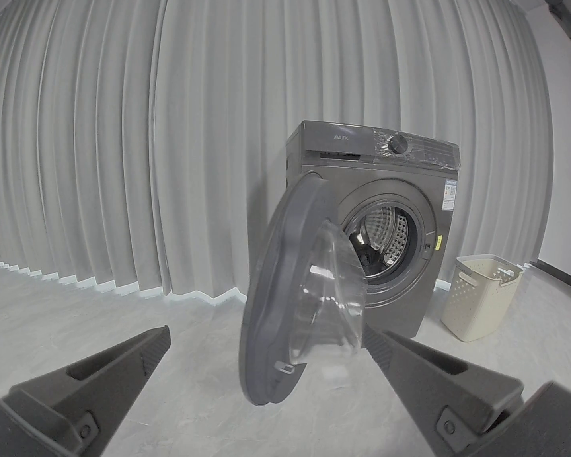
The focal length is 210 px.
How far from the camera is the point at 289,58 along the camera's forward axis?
0.811m

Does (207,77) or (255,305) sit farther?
(207,77)

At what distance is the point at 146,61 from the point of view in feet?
2.360

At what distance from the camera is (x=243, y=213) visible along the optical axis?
96.7cm

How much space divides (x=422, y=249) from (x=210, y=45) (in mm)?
1254

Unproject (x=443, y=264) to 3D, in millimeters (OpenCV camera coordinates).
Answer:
(1094, 250, 1247)

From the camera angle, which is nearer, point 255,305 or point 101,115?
point 255,305

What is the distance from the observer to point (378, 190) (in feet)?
1.993

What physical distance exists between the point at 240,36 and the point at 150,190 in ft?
2.897

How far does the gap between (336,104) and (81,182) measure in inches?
57.20

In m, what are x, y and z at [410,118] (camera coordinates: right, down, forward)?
(0.677, -0.574, 0.937)

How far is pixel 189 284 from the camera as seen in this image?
107.4 cm

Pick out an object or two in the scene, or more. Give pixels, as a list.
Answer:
- machine (373, 221)

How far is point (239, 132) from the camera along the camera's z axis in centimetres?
86.2

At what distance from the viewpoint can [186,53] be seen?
752mm

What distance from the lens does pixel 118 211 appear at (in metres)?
0.921

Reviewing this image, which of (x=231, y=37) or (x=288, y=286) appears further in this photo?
(x=231, y=37)

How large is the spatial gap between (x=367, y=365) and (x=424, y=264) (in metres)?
0.443
